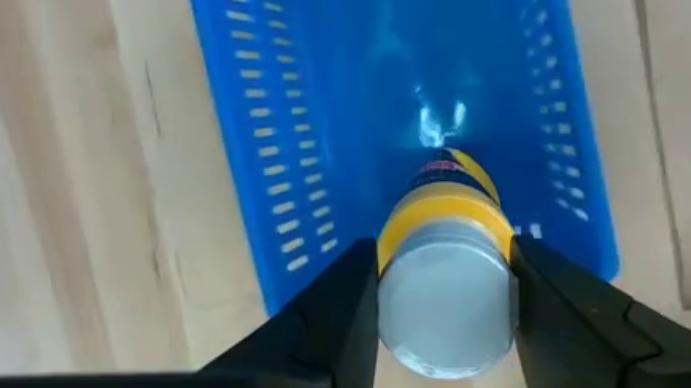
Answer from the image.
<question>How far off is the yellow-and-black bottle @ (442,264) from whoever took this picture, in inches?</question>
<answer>3.6</answer>
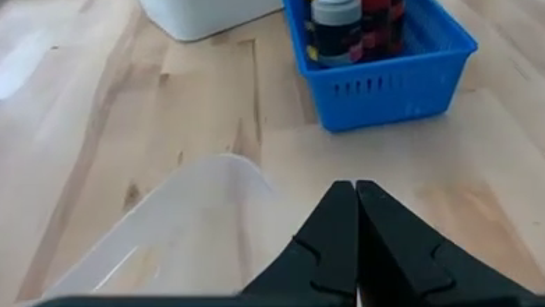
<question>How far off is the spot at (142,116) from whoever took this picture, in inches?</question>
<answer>14.5</answer>
